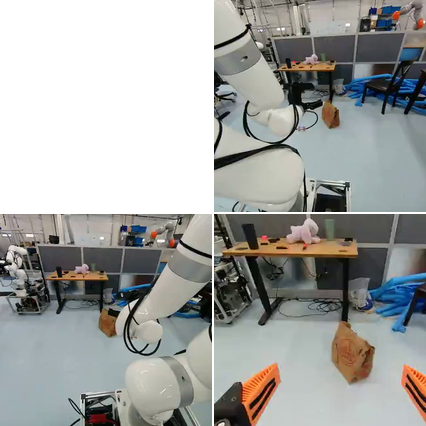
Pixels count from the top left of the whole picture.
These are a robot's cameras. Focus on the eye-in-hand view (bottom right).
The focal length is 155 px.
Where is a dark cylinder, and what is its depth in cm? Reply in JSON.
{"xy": [249, 236], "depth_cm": 118.8}
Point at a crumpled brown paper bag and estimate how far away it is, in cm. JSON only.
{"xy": [352, 352], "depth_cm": 108.5}
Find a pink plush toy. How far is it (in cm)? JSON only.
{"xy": [304, 231], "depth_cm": 130.5}
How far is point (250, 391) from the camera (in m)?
0.130
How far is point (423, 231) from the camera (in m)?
1.537
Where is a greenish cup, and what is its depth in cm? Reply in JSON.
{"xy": [331, 229], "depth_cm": 141.0}
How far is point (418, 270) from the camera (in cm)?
179.4
